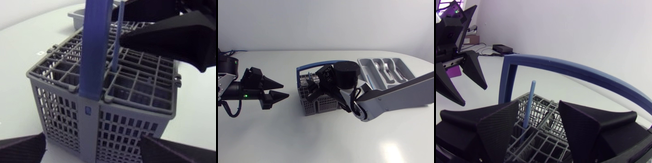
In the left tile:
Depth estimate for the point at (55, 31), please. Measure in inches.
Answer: 22.1 inches
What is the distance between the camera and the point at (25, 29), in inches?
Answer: 22.4 inches
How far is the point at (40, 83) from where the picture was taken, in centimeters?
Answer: 17.4 centimeters
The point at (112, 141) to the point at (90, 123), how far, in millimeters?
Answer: 34 millimeters
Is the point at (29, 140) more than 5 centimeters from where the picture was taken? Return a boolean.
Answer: true
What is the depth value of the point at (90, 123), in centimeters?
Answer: 17.4 centimeters
